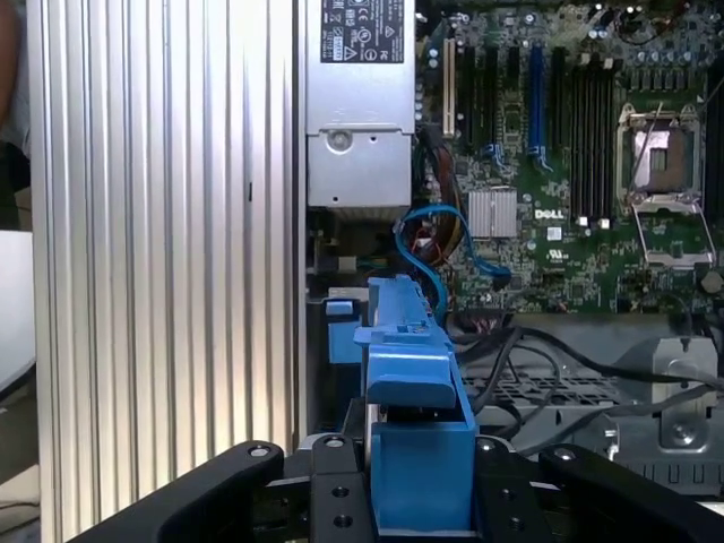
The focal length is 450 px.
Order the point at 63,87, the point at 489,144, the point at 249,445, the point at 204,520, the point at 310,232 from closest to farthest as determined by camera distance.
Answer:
the point at 204,520, the point at 249,445, the point at 310,232, the point at 489,144, the point at 63,87

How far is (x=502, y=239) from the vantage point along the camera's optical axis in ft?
1.355

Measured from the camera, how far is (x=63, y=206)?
431 millimetres

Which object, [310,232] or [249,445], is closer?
[249,445]

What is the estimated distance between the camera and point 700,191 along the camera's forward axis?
0.408 metres

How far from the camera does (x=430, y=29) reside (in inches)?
15.57

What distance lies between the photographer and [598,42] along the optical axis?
1.308 ft

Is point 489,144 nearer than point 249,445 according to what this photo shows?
No

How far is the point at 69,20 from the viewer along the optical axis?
0.425m

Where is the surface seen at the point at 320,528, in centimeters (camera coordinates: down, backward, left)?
(4.6, -8.1, 0.7)

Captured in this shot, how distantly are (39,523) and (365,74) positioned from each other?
690 mm

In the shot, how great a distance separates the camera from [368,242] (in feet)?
1.341

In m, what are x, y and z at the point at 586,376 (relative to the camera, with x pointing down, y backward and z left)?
(0.093, -0.422, -0.214)

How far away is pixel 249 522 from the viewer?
0.106 meters

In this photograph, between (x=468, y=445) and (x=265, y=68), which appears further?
(x=265, y=68)

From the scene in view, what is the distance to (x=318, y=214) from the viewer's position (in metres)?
0.299

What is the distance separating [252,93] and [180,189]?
0.116 meters

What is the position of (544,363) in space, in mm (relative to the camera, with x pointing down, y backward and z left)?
(82, -427, -175)

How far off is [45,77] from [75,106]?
4.3cm

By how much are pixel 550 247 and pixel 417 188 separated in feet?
0.453

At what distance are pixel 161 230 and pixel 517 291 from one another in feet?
1.123

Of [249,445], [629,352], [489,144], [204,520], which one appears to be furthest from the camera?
[489,144]

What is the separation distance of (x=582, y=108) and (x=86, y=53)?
472 mm
